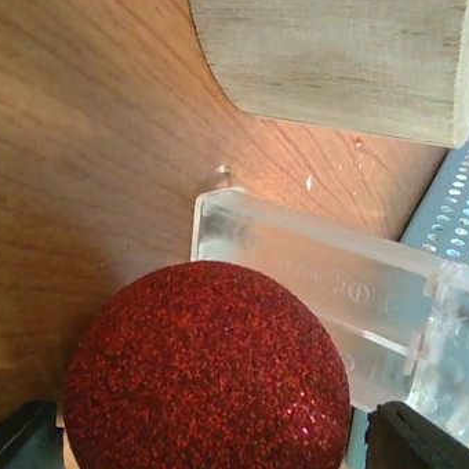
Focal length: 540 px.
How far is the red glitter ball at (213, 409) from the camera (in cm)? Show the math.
Real span ≈ 4.5 cm
Edge pixels: (75, 454), (342, 367)
Span in pixels = √((342 − 75)² + (454 − 367)²) = 281 px
Distance from the camera = focal length × real span / span in pixels = 540 × 4.5 / 281 = 8.6 cm
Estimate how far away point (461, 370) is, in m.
0.091
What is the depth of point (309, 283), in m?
0.109
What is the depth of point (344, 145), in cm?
21.7
